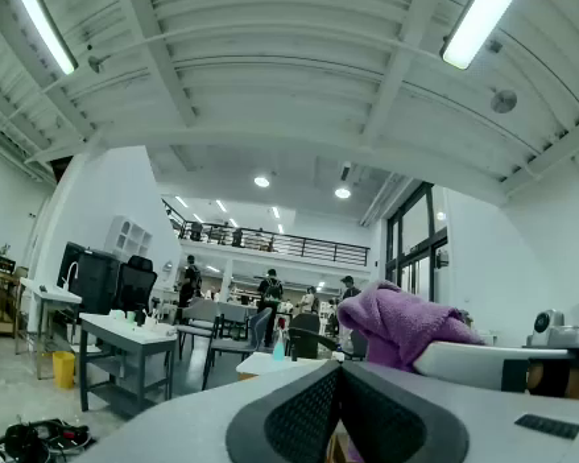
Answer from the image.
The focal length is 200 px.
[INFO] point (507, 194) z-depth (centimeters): 159
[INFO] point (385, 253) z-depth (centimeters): 623
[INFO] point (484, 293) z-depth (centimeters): 170
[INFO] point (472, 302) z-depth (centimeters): 187
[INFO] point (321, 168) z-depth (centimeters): 535
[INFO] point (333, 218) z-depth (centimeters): 695
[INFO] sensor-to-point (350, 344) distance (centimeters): 194
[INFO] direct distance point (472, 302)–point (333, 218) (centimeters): 536
